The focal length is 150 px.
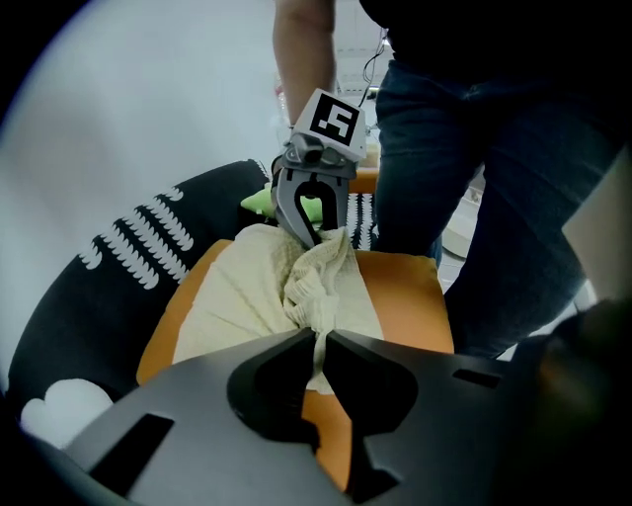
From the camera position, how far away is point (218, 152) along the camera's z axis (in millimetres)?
451

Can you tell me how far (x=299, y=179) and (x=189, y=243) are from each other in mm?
359

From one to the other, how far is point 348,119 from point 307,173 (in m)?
0.087

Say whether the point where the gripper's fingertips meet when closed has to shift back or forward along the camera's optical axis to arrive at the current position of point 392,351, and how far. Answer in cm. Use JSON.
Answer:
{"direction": "back", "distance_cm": 4.9}

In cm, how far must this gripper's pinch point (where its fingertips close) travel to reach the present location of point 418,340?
13.4

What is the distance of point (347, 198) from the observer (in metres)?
0.199

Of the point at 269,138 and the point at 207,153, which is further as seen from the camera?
the point at 269,138

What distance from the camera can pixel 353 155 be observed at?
168 millimetres

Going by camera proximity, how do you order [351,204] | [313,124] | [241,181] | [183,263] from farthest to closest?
1. [351,204]
2. [241,181]
3. [183,263]
4. [313,124]

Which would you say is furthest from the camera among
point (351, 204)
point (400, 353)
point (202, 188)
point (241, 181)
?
point (351, 204)

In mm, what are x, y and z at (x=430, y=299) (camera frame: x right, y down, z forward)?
(162, 67, 177)

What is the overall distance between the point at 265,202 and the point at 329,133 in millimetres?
402

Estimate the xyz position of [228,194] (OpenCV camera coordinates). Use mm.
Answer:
(-303, -204, 457)

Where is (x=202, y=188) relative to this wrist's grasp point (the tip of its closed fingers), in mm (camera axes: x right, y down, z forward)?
(-353, -251, 262)

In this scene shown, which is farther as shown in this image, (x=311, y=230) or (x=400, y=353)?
(x=311, y=230)

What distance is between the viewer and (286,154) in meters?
0.158

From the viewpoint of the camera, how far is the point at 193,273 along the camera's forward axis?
27.3cm

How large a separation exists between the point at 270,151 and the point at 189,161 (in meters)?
0.519

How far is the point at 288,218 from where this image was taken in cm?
17.1

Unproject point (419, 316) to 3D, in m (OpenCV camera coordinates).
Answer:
(0.135, 0.084, 0.164)

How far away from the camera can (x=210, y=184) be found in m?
0.397

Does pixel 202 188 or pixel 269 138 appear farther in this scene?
pixel 269 138

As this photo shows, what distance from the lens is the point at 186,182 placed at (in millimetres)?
334

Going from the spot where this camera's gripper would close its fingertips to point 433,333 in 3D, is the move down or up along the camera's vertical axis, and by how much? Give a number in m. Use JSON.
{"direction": "down", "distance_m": 0.049}

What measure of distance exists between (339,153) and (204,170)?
1.649 feet

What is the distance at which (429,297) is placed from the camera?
0.179m

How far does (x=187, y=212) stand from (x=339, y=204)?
0.406 meters
